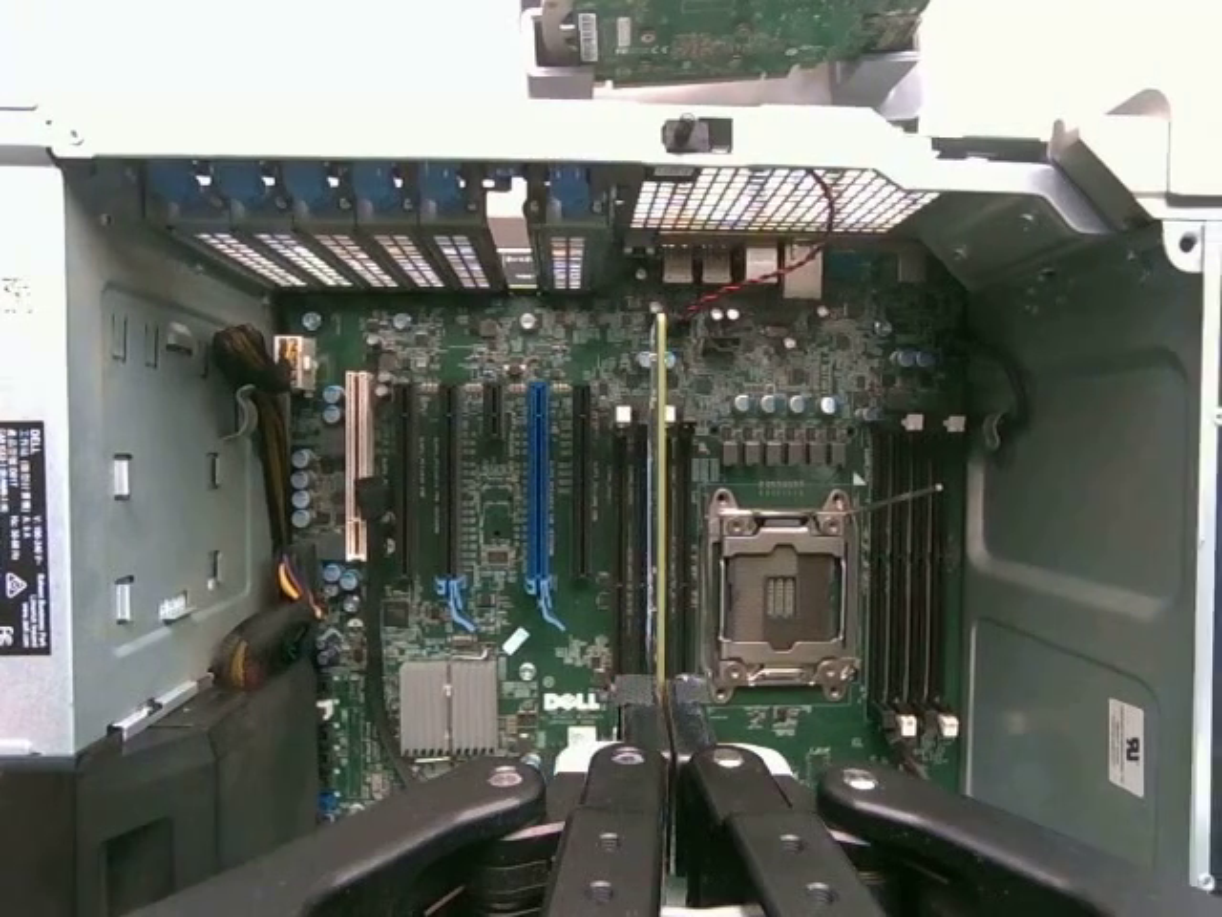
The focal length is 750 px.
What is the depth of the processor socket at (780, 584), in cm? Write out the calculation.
Physical size ≈ 8.3 cm
Endpoints: (780, 511), (780, 684)
Apparent size = 684 − 511 = 173 px
Depth = focal length × physical size ÷ apparent size = 750 × 8.3 ÷ 173 = 36.0 cm
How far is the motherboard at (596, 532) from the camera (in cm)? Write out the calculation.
Physical size ≈ 30.9 cm
Endpoints: (312, 547), (957, 515)
Apparent size = √((957 − 312)² + (547 − 515)²) = 646 px
Depth = focal length × physical size ÷ apparent size = 750 × 30.9 ÷ 646 = 35.9 cm
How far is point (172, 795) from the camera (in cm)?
22.5
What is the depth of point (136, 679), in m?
0.237
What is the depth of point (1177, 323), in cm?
23.5
